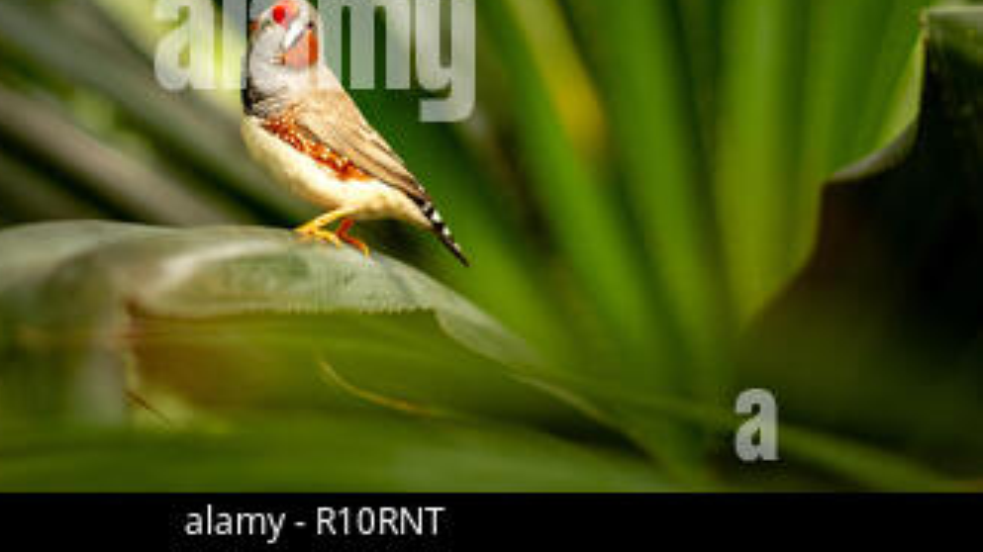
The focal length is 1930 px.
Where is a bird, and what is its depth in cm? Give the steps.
Pixel: (322, 135)
Edges: (250, 22), (464, 265)
Size in pixels = √((464 − 250)² + (265 − 22)²) = 324 px
Actual size ≈ 9.7 cm
Depth = focal length × actual size ÷ size in pixels = 1930 × 9.7 ÷ 324 = 57.8 cm
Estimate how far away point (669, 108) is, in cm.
63.3
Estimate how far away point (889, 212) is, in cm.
47.7
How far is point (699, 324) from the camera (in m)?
0.604
